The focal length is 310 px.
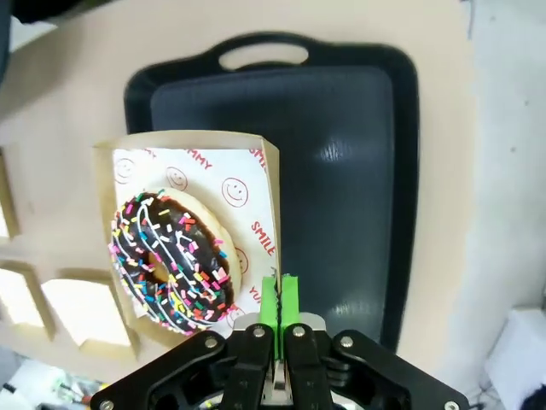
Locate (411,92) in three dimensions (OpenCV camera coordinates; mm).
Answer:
(130, -113, 256)

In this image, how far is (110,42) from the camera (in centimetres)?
28.3

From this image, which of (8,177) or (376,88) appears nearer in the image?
(376,88)

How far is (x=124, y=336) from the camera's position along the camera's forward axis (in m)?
0.41

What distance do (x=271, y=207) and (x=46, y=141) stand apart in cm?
36.3

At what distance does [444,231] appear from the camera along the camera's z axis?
318 millimetres

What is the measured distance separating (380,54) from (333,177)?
0.13 m

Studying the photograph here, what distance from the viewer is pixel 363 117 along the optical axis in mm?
287

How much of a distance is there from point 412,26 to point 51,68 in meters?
0.43

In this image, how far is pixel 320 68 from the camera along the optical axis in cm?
27.6

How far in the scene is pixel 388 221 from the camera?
1.038ft

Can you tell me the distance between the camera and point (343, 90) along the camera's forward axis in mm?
281

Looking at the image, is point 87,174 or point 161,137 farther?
point 87,174

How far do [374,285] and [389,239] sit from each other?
60 mm

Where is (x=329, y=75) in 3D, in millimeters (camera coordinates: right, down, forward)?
(54, -133, 277)

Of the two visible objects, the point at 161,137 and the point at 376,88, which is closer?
the point at 161,137

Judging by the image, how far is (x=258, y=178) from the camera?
15.1cm

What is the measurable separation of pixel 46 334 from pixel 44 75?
0.45 m

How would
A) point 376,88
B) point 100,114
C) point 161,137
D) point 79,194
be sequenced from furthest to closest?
point 79,194
point 100,114
point 376,88
point 161,137

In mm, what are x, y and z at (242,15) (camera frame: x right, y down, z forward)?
(-31, -199, 268)

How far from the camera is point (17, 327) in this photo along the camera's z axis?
461 mm

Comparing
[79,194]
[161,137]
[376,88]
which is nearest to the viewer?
[161,137]

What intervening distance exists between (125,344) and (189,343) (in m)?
0.42
